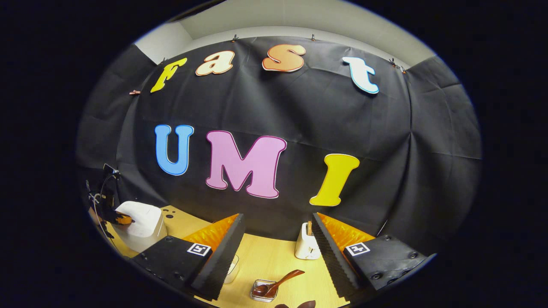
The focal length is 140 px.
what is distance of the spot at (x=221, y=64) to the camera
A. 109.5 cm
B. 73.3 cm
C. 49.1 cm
C. 49.1 cm

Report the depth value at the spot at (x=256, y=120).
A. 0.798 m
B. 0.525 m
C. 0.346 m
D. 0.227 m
B. 0.525 m

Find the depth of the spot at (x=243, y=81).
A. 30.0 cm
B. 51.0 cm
B. 51.0 cm

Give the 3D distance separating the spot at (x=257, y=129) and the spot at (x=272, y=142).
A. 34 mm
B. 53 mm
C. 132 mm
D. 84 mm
D. 84 mm

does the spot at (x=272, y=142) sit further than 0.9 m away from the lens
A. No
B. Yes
A. No

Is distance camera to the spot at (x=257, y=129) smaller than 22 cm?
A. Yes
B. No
B. No

